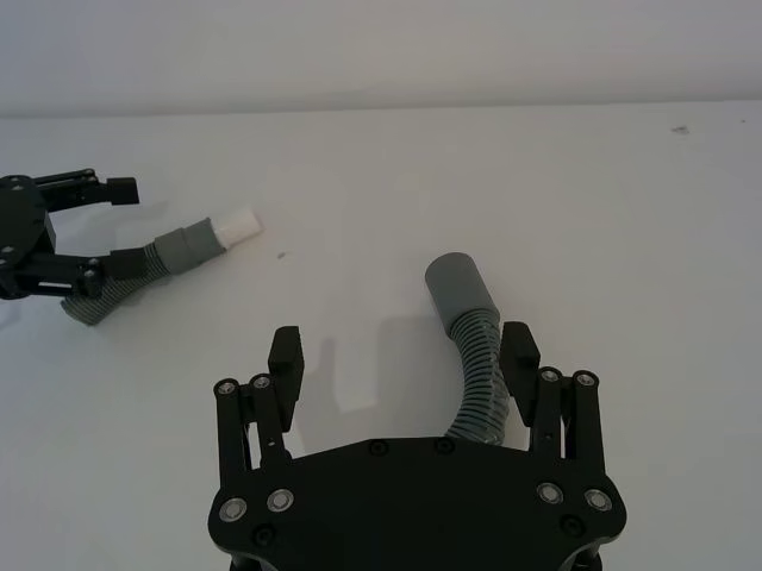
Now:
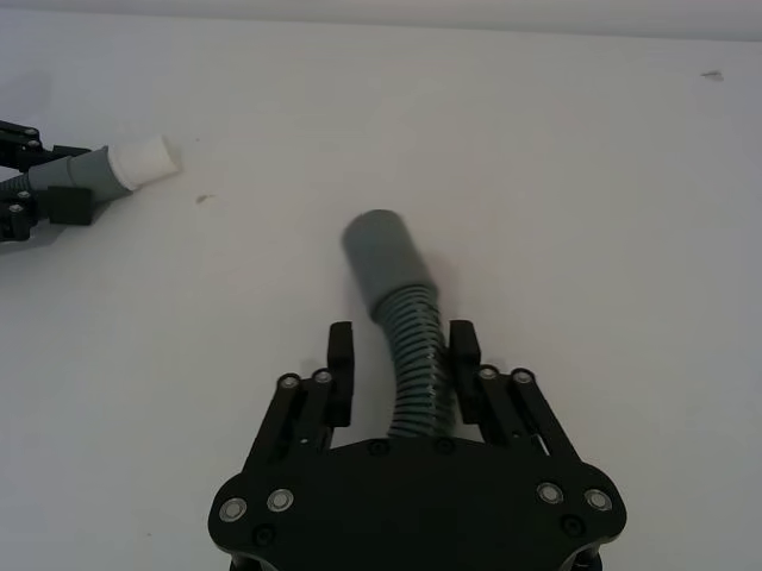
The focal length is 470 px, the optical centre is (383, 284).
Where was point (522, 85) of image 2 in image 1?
[526, 148]
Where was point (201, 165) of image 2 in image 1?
[278, 228]
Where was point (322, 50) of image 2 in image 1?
[362, 131]
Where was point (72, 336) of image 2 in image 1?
[195, 362]
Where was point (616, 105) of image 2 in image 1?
[603, 159]
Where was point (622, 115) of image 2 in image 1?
[609, 167]
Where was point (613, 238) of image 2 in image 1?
[608, 263]
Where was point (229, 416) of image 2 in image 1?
[324, 412]
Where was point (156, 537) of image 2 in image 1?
hidden
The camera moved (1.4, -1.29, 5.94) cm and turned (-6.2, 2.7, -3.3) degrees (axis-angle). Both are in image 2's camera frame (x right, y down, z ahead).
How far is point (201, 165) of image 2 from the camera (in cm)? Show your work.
In image 1: (278, 228)
Lens distortion: small
Without the rotation = (278, 228) rotated by (6.2, -2.7, 3.3) degrees = (257, 168)
Shift in x = 257 - 201 = 56 px
Pixels from centre = 257 - 383 = -126 px
Depth = (focal length * move right - pixels from centre * move ahead) / shift = (470 * 1.4 - (-126) * 5.94) / 56 = (658 - (-748.44)) / 56 = 1406.44 / 56 = 25.1 cm
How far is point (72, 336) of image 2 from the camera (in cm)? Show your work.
In image 1: (195, 362)
Lens distortion: small
Without the rotation = (195, 362) rotated by (6.2, -2.7, 3.3) degrees = (168, 300)
Shift in x = 168 - 72 = 96 px
Pixels from centre = 168 - 383 = -215 px
Depth = (focal length * move right - pixels from centre * move ahead) / shift = (470 * 1.4 - (-215) * 5.94) / 96 = (658 - (-1277.1)) / 96 = 1935.1 / 96 = 20.2 cm
